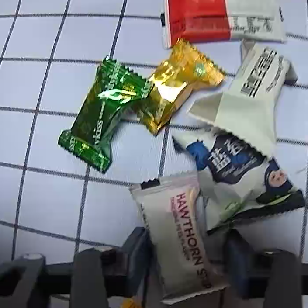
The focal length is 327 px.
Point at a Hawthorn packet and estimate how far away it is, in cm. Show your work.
Position in the image: (177, 235)
Endpoints: (162, 178), (196, 295)
Span in pixels = √((196 − 162)² + (295 − 178)²) = 122 px
Physical span ≈ 6.3 cm
Distance = focal length × physical span / span in pixels = 327 × 6.3 / 122 = 16.9 cm
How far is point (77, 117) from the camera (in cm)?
16.8
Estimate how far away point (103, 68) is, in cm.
16.9
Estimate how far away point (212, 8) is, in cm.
18.4
